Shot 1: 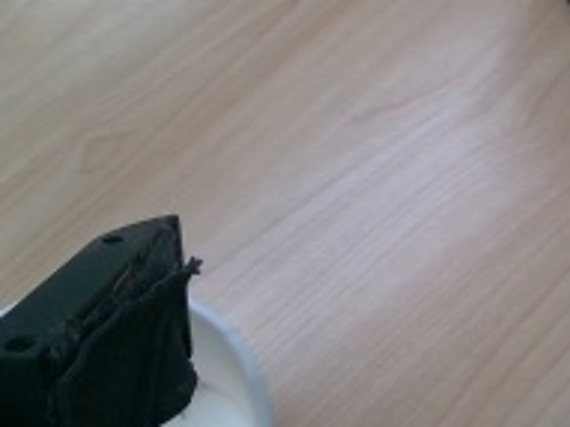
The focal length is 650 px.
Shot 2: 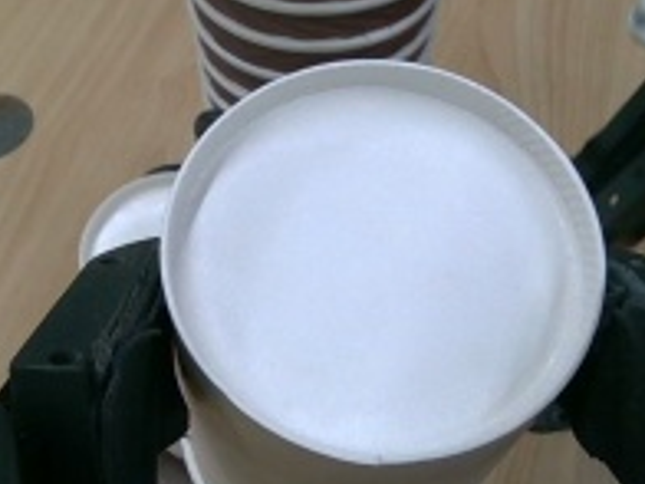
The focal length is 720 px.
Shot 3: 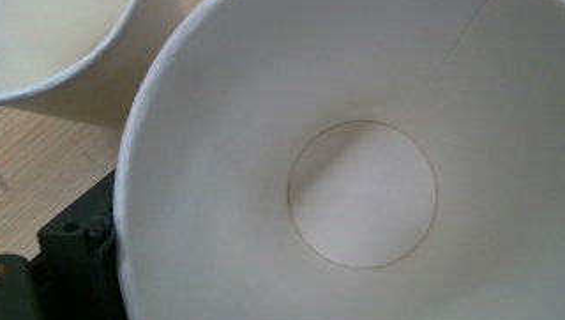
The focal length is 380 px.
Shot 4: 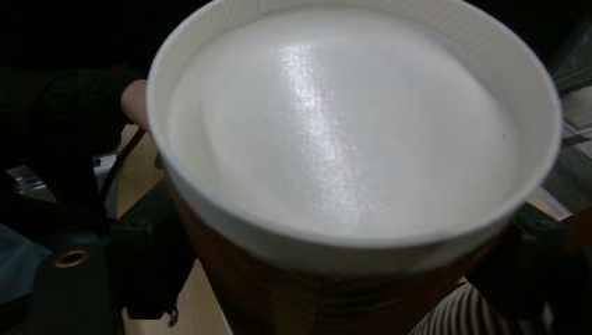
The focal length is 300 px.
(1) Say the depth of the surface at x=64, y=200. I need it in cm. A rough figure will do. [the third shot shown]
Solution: 18cm.
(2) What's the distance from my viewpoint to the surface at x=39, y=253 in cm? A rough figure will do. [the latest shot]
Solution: 33cm.
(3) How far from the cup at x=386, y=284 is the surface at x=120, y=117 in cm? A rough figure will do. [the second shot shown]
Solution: 37cm.
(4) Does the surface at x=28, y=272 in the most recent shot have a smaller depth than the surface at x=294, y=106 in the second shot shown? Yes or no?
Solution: No.
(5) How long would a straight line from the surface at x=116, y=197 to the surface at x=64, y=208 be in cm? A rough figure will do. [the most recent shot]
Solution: 7cm.
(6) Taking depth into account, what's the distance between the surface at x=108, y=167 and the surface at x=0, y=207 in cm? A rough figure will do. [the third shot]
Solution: 5cm.
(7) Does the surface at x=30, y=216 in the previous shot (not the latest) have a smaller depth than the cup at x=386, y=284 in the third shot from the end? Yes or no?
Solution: No.
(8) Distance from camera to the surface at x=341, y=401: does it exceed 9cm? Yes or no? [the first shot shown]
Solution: Yes.
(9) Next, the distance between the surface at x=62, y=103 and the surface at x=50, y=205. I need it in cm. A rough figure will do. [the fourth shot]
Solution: 15cm.
